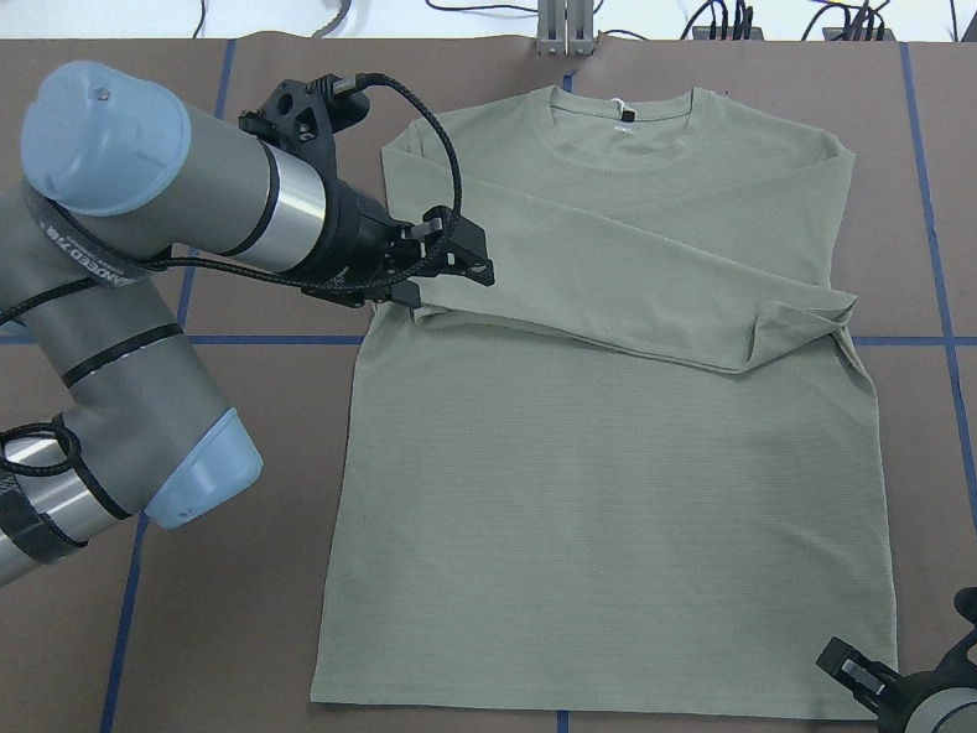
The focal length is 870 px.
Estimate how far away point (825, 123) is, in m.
1.002
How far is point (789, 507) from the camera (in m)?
0.834
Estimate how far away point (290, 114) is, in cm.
58.5
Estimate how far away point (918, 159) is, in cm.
98.3
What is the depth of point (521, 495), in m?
0.837
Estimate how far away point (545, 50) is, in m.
1.020
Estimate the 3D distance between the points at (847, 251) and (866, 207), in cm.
6.9
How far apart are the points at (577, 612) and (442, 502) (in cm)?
16.8
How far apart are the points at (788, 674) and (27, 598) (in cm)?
69.8
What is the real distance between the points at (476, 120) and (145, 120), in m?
0.594
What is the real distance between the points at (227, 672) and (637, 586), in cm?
37.7
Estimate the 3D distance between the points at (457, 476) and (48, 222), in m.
0.434
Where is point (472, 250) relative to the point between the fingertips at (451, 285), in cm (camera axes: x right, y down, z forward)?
2.9, -0.9, -8.9
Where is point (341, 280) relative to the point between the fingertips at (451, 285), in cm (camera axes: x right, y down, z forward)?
-5.4, 2.1, -13.3
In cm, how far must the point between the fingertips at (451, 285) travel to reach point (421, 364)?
18.0
